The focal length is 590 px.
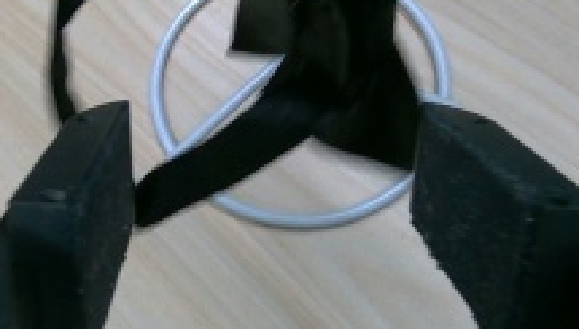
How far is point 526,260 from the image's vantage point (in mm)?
75

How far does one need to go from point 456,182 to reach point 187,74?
0.662ft

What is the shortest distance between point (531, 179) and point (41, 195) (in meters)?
0.06

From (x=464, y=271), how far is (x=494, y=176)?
1.7cm

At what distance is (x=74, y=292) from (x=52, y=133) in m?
0.21

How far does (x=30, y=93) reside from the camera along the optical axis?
10.65 inches

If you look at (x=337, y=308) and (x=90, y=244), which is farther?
(x=337, y=308)

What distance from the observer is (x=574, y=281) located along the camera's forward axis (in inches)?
3.01

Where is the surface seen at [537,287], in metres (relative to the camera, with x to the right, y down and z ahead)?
(0.030, 0.015, 0.077)

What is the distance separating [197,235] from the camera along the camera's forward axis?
0.25 m

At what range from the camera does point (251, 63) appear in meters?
0.27

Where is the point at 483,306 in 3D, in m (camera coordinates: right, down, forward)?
(0.026, 0.019, 0.086)

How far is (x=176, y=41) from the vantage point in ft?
0.91

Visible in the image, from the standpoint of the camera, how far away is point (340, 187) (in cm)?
25.5

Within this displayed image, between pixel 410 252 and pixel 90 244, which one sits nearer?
pixel 90 244

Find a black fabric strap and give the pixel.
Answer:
(327, 57)

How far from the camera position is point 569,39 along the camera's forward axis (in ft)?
0.92
